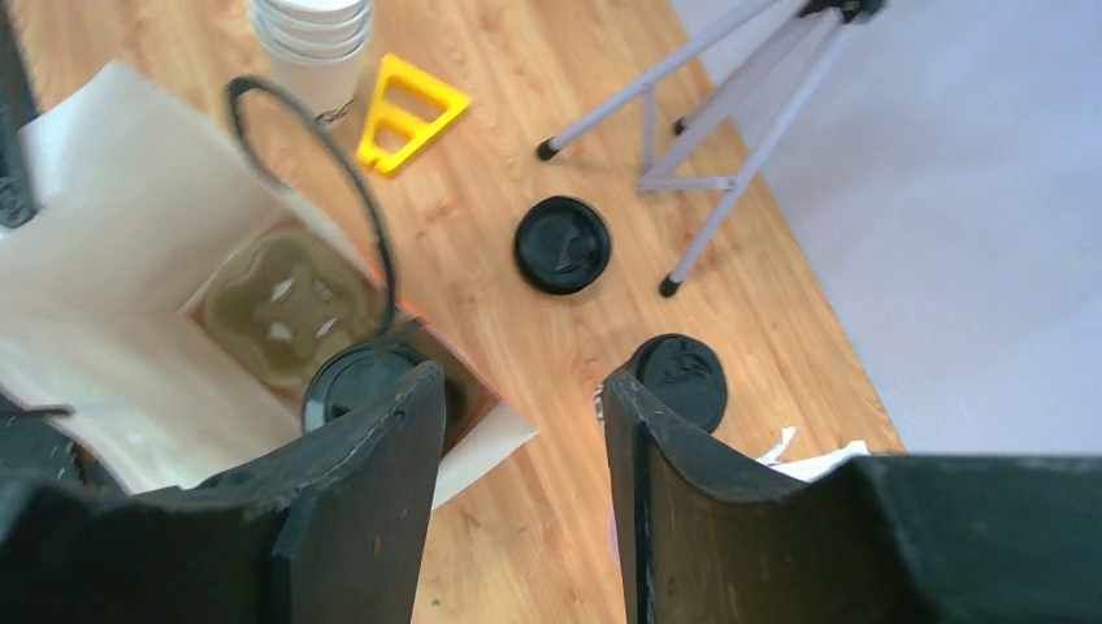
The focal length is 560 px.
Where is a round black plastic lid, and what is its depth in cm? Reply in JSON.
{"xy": [564, 241], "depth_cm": 54.5}
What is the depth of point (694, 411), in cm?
43.8
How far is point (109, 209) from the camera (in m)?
0.23
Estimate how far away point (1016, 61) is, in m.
0.47
